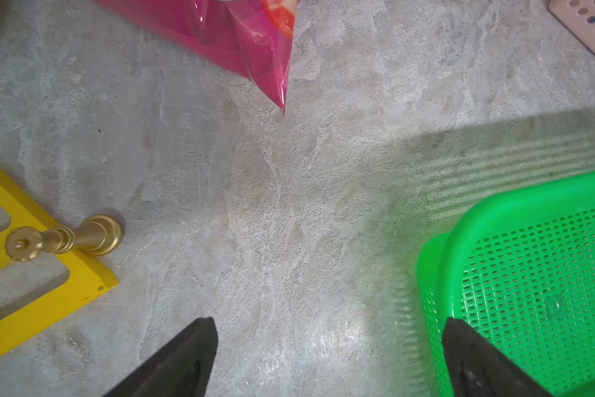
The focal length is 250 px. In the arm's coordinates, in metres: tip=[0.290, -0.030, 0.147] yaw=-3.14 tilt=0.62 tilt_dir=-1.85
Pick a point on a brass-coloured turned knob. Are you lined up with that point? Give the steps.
Brass-coloured turned knob: pixel (96, 237)
Where the gripper would land if it went straight down: (302, 262)
Offset right in the image ≈ -0.155 m
Offset up in the image ≈ 0.025 m
Image right, in the arm's axes = (cos(yaw), sin(yaw)) = (cos(-3.14), sin(-3.14)) = (-1.000, -0.002)
Image up, in the arm's axes = (-sin(yaw), cos(yaw)) = (0.002, -1.000)
Move = offset right × image right + offset up × image up = -0.155 × (-1.000, -0.002) + 0.025 × (0.002, -1.000) = (0.155, -0.025) m
New position = tip + move = (0.290, -0.030) + (0.155, -0.025) = (0.445, -0.055) m
Distance to move = √(0.155² + (-0.025)²) = 0.157 m
Lined up (within 0.02 m)? 0.157 ≥ 0.02, so no
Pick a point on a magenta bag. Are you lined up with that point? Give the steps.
Magenta bag: pixel (219, 4)
Where the gripper would land if it went straight down: (302, 262)
Offset right in the image ≈ -0.061 m
Offset up in the image ≈ 0.159 m
Image right, in the arm's axes = (cos(yaw), sin(yaw)) = (cos(-3.14), sin(-3.14)) = (-1.000, -0.002)
Image up, in the arm's axes = (-sin(yaw), cos(yaw)) = (0.002, -1.000)
Move = offset right × image right + offset up × image up = -0.061 × (-1.000, -0.002) + 0.159 × (0.002, -1.000) = (0.061, -0.159) m
New position = tip + move = (0.290, -0.030) + (0.061, -0.159) = (0.351, -0.189) m
Distance to move = √(0.061² + (-0.159)²) = 0.170 m
Lined up (within 0.02 m)? 0.170 ≥ 0.02, so no
